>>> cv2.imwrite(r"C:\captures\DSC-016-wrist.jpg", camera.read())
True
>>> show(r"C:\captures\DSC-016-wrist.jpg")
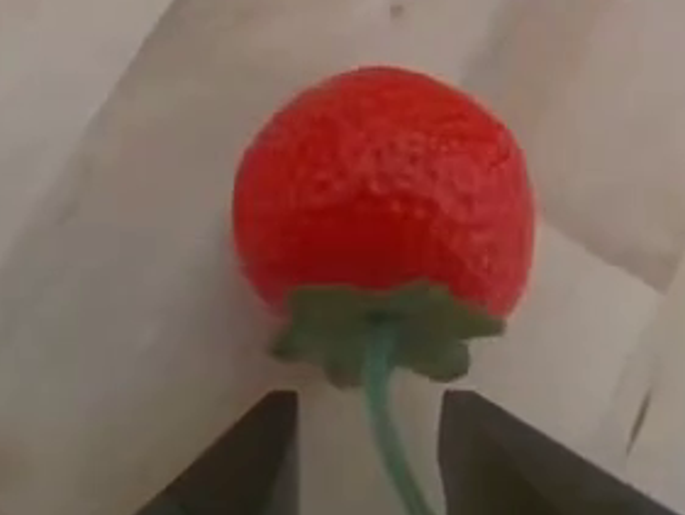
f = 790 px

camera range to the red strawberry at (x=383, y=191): 90 millimeters
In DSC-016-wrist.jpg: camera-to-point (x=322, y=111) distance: 96 millimeters
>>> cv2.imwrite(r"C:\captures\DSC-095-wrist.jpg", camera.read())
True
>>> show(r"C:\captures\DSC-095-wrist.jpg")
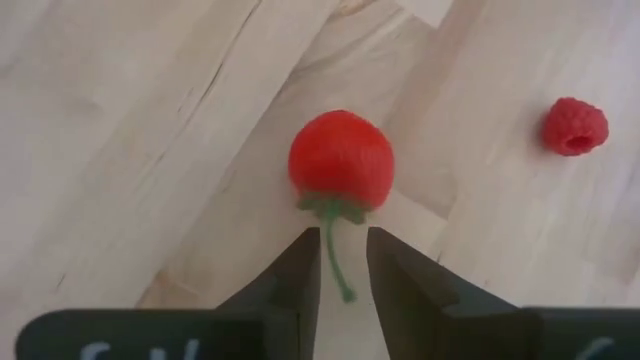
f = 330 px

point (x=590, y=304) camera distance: 148 millimeters
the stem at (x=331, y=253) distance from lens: 134 millimeters
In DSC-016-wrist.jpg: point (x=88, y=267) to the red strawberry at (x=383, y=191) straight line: 50 millimeters
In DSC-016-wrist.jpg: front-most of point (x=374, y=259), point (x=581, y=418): point (x=374, y=259)
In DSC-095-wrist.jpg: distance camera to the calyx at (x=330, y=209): 129 millimeters
